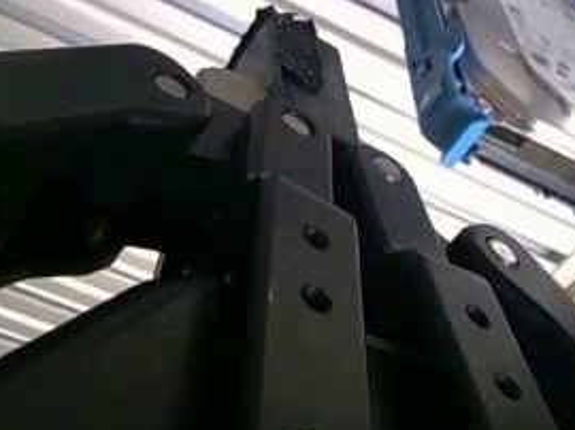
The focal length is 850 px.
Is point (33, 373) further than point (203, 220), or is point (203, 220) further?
point (203, 220)

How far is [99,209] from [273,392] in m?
0.045

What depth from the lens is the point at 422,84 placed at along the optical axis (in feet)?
0.760

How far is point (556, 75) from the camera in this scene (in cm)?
25.8

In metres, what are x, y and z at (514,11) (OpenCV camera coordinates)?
(0.077, -0.069, 0.282)

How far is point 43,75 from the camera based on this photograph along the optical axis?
0.096 meters

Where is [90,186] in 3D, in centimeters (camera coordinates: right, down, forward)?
(-2.4, -0.4, 10.1)

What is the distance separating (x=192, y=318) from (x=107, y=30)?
1.004 feet

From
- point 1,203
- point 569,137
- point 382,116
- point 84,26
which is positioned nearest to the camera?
point 1,203

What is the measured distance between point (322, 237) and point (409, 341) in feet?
0.048

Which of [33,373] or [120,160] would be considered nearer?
[33,373]

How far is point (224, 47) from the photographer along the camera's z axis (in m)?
0.375

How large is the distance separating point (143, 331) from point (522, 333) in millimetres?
52

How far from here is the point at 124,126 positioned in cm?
9.8

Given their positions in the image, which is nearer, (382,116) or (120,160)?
(120,160)

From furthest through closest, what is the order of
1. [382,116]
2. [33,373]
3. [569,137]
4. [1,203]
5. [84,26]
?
1. [382,116]
2. [84,26]
3. [569,137]
4. [1,203]
5. [33,373]

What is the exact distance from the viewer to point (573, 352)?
4.14 inches

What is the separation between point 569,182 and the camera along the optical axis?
9.20 inches

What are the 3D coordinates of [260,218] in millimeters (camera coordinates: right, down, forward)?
(-3, 0, 92)

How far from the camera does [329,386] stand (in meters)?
0.074

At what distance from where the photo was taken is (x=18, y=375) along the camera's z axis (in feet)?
0.225

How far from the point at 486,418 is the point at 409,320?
0.061 ft
